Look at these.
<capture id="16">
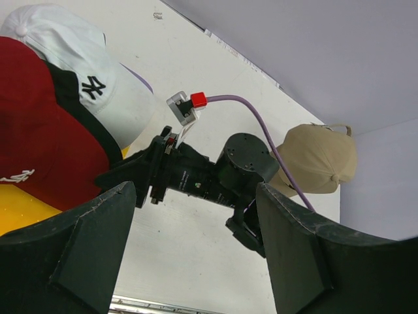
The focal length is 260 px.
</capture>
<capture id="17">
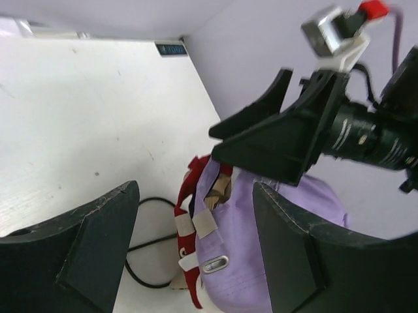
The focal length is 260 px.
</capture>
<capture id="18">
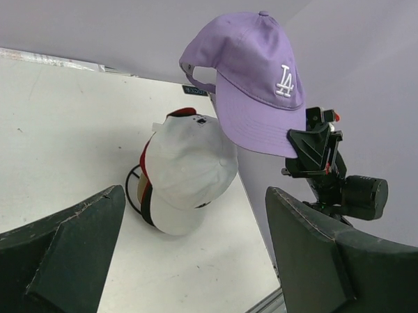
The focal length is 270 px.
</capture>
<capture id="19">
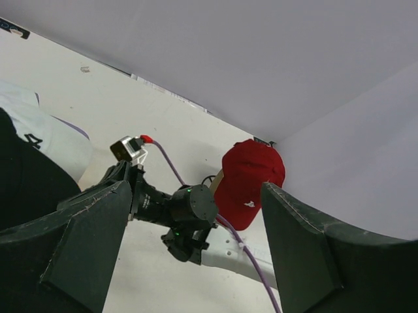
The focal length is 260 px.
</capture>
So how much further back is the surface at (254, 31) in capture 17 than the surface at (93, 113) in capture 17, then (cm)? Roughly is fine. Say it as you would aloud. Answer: twenty-two centimetres
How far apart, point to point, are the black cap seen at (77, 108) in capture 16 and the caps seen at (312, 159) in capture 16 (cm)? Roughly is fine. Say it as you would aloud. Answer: forty-seven centimetres
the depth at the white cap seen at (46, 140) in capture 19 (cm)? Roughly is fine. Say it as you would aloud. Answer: forty-nine centimetres
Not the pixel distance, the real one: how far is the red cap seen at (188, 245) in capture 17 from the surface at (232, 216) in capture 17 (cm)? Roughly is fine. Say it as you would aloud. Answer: six centimetres
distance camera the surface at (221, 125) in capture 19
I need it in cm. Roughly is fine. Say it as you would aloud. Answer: one hundred four centimetres
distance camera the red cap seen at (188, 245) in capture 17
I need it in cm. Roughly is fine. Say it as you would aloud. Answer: twenty-five centimetres
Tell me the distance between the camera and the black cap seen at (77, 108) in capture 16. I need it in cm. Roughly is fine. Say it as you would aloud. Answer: thirty-eight centimetres
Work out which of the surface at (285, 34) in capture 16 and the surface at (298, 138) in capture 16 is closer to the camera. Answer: the surface at (298, 138) in capture 16
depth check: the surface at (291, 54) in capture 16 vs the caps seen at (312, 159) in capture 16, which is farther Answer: the surface at (291, 54) in capture 16
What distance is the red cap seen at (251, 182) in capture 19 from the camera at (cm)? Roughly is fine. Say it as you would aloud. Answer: sixty-seven centimetres
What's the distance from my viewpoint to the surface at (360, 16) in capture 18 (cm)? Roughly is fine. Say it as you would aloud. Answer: sixty-seven centimetres
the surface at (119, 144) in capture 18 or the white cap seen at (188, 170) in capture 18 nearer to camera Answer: the white cap seen at (188, 170) in capture 18
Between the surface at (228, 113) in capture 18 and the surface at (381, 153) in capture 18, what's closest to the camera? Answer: the surface at (228, 113) in capture 18
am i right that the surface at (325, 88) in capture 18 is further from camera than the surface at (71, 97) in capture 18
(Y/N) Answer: Y
